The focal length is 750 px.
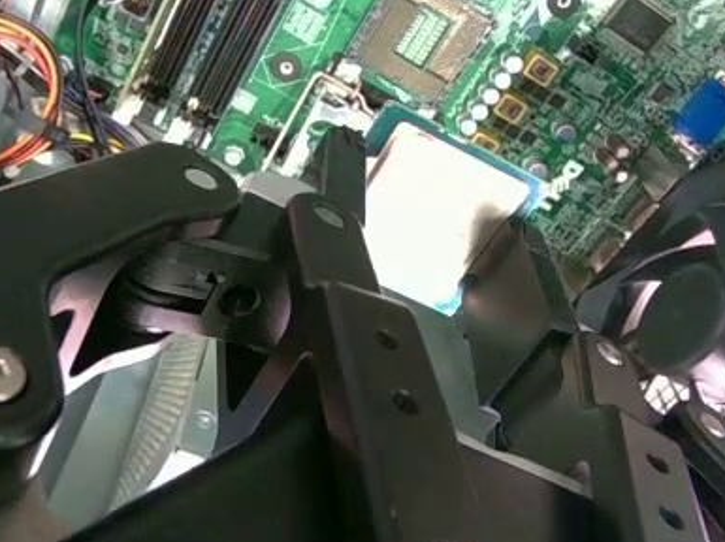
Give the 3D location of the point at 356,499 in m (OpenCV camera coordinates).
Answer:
(-0.001, 0.021, 0.069)

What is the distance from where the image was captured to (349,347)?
0.09m

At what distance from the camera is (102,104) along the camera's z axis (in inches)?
11.43

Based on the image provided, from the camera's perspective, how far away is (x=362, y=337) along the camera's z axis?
0.288 feet

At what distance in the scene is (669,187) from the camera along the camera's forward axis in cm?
27.2

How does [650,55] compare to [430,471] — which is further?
[650,55]

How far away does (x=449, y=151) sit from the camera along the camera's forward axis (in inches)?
5.71

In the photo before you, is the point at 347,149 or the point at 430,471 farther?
the point at 347,149

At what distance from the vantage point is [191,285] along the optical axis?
4.17 inches

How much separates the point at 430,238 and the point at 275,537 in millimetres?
96

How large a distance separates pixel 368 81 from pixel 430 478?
0.771 ft

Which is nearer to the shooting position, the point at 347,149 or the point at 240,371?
the point at 240,371

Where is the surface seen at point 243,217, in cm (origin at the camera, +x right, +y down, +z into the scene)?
(-1.8, -0.8, 11.2)

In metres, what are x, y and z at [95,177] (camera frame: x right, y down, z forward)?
(-0.035, -0.012, 0.096)

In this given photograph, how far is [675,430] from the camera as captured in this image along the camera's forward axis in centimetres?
11.6

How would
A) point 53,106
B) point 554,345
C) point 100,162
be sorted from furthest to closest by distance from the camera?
point 53,106 > point 554,345 > point 100,162

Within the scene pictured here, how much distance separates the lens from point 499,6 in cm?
27.2

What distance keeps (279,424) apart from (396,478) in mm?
16

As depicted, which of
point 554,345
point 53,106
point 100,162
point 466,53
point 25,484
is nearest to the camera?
point 25,484

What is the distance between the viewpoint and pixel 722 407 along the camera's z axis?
0.21 m

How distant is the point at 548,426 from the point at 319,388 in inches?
1.83

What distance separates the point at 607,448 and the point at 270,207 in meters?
0.06
